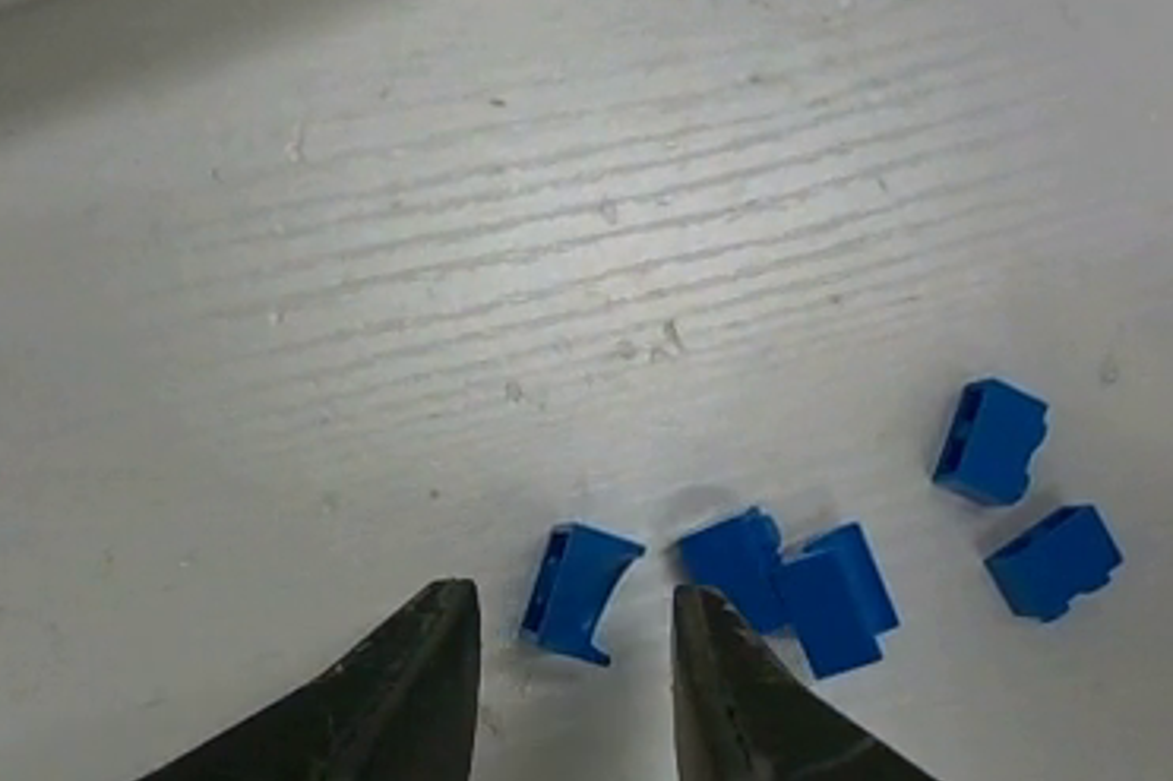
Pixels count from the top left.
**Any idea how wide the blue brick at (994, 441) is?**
1.2 centimeters.

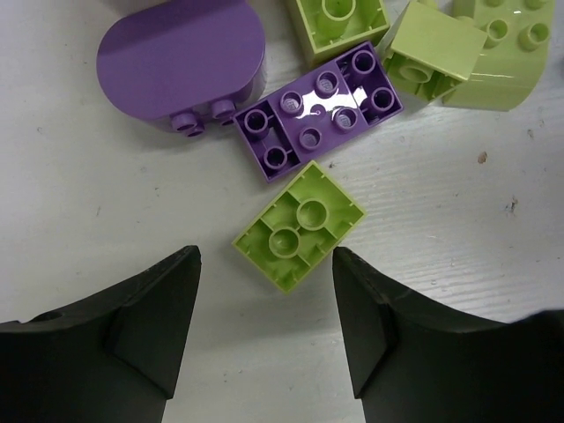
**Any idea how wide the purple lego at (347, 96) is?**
3.1 centimeters.

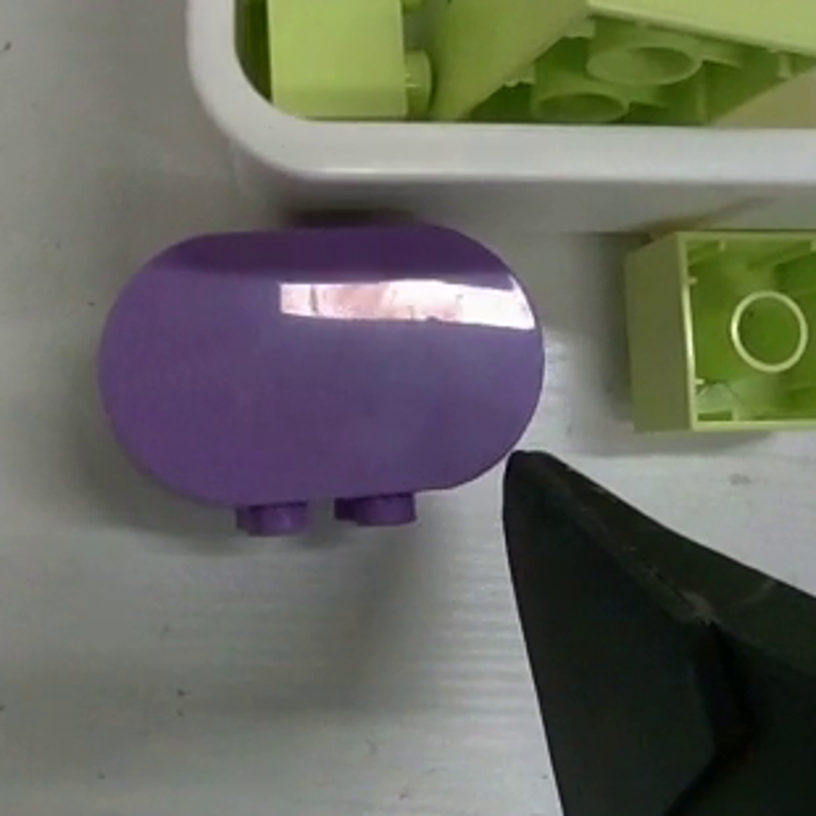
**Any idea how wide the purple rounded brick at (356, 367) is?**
3.7 centimeters.

